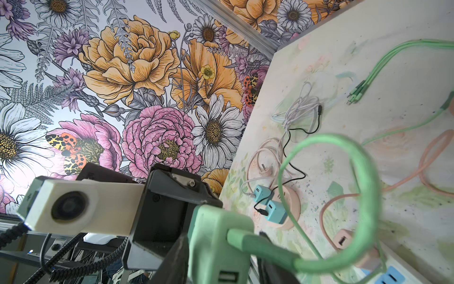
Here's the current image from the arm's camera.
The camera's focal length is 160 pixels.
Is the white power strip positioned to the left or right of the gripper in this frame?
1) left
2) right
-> 2) right
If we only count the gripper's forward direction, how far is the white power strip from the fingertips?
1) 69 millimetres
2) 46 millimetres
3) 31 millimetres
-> 2) 46 millimetres
